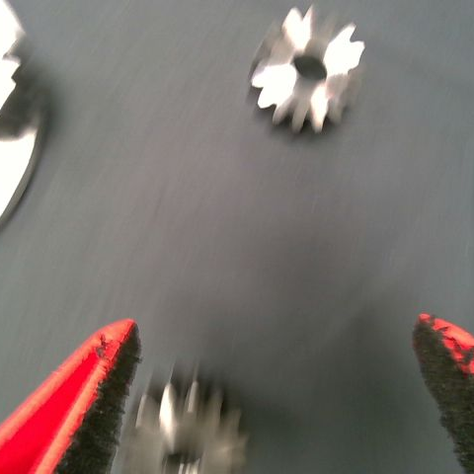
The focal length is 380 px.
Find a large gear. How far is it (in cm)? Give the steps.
Location: (304, 64)
Endpoints: (258, 51), (350, 87)
Span in pixels = sqrt((350 - 258)^2 + (87 - 51)^2) = 99 px
Real span: about 4.2 cm
Distance = focal length * real span / span in pixels = 380 * 4.2 / 99 = 16.1 cm
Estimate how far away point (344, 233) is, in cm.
17.2
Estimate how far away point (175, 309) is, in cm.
17.0
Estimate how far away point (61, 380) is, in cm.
7.3
